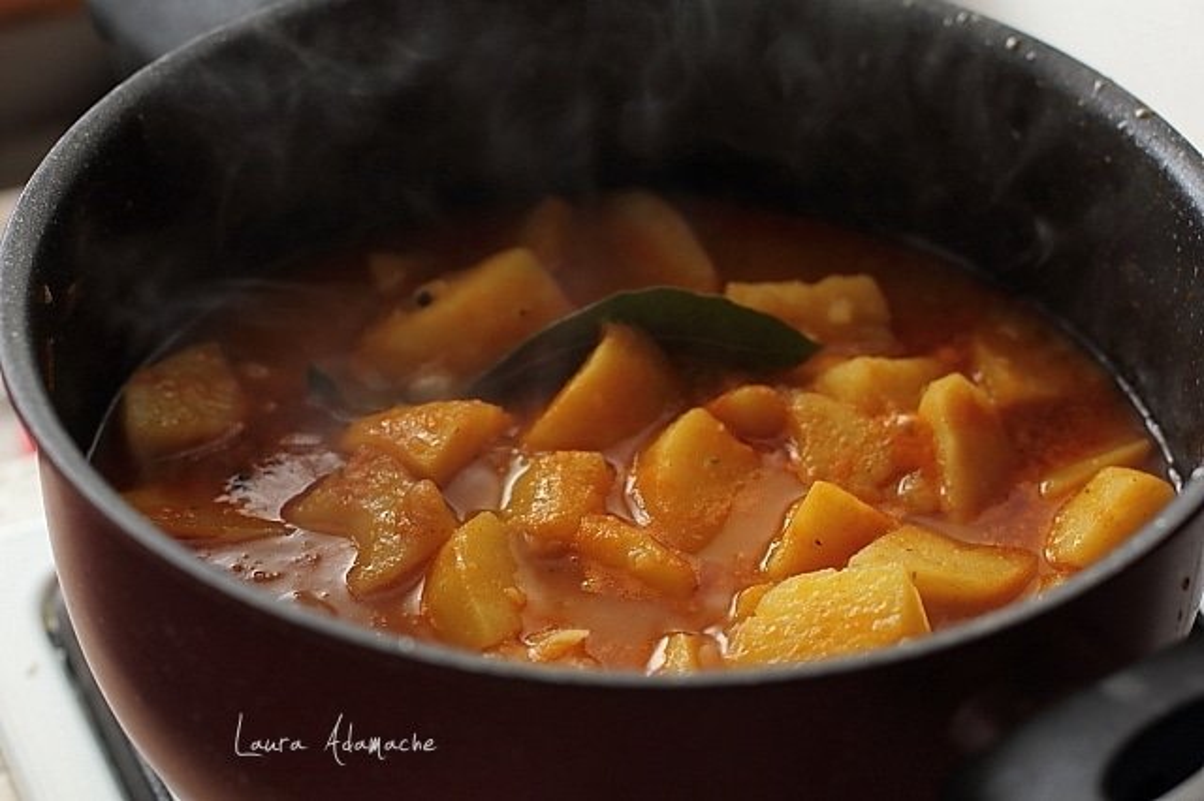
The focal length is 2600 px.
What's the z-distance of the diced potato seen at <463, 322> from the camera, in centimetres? about 52.0 centimetres
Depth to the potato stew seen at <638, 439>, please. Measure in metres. about 0.497 metres
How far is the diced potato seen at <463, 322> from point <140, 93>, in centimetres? about 8.2 centimetres
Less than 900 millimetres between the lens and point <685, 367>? yes
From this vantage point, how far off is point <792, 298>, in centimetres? about 53.0 centimetres
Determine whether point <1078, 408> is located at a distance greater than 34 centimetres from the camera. yes
